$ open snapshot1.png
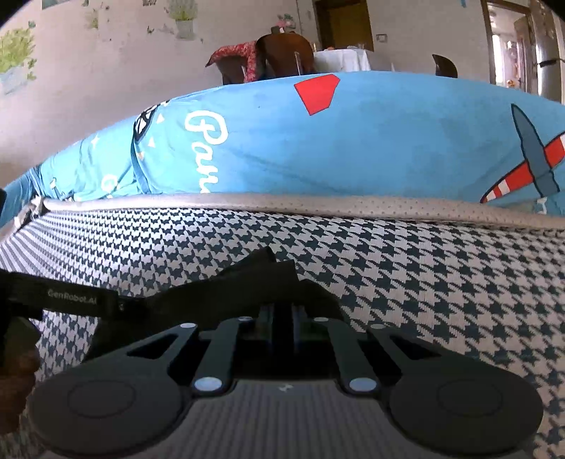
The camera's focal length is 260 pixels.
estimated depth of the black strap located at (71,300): 0.13 metres
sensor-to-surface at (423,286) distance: 0.19 metres
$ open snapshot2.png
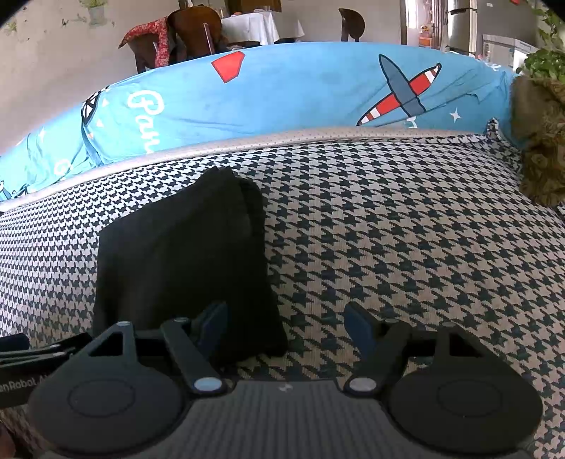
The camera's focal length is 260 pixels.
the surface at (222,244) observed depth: 0.22 metres
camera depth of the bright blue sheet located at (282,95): 0.40 metres
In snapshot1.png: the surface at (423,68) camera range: 2.62 metres
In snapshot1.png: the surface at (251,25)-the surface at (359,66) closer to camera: The surface at (359,66)
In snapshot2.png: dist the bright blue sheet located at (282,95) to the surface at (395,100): 0.20 metres
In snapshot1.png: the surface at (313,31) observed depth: 2.37 metres
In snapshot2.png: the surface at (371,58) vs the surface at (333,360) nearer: The surface at (333,360)
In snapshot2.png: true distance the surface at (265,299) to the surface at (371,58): 0.43 metres
